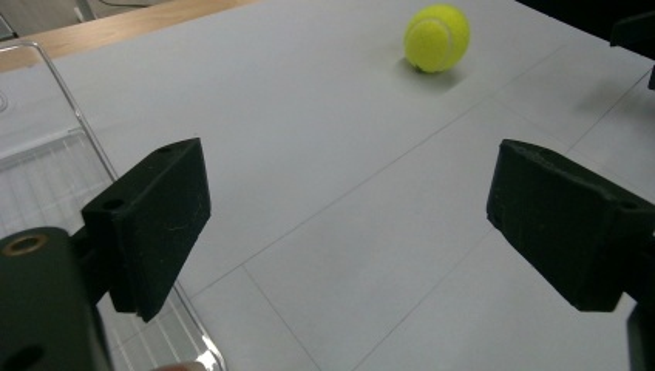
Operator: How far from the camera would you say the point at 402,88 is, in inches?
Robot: 13.8
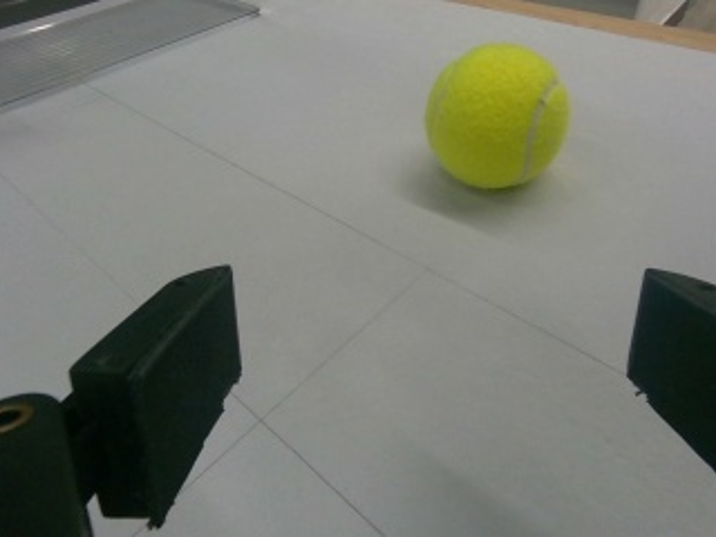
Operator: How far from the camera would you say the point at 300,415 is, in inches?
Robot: 6.7
